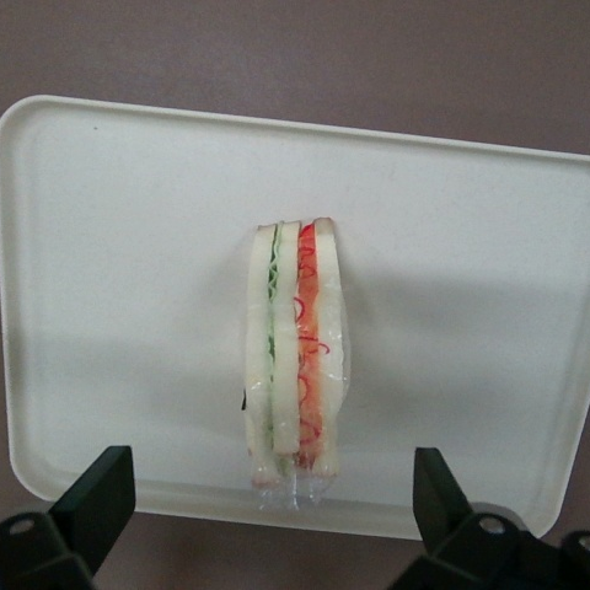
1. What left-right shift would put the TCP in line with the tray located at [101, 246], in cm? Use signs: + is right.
-11.9
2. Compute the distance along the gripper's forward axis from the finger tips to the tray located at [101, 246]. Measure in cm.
14.7
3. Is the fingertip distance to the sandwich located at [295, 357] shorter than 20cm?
yes
